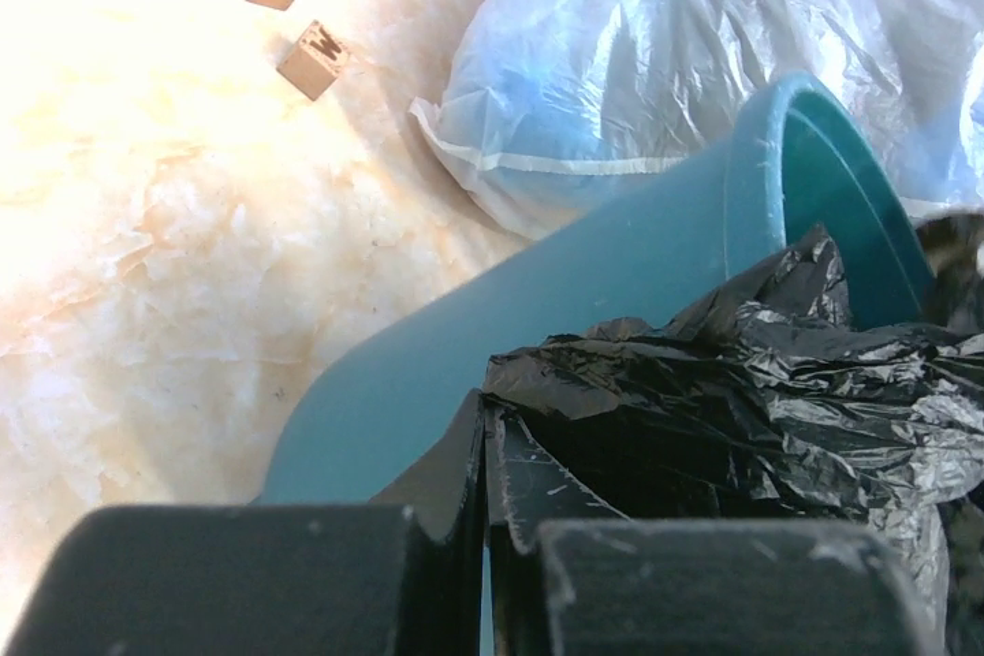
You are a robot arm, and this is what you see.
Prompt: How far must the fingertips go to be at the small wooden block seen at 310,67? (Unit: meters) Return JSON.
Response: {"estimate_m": 0.308}

